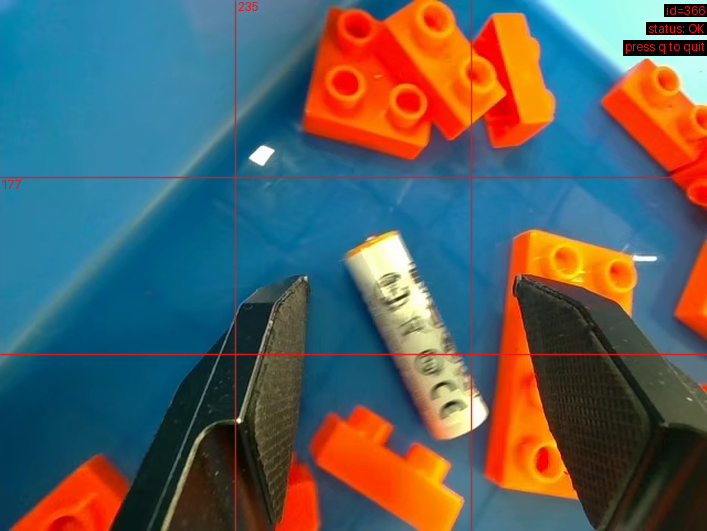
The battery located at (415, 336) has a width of 1.5 cm.
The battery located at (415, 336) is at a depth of 10.2 cm.
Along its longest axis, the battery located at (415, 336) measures 5.1 cm.
